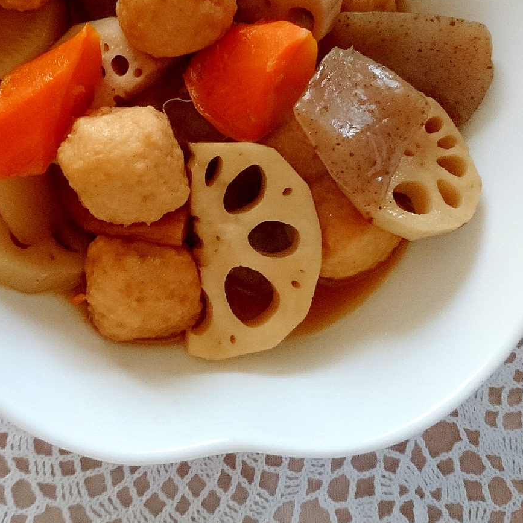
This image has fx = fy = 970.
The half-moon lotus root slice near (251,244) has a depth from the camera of 25.4 centimeters.
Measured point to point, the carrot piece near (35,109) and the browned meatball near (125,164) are 2.8 centimeters apart.
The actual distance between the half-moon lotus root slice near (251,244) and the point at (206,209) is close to 1.9 centimeters.
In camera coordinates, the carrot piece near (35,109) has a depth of 23.4 centimeters.
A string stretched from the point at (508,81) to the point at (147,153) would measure 9.6 centimeters.
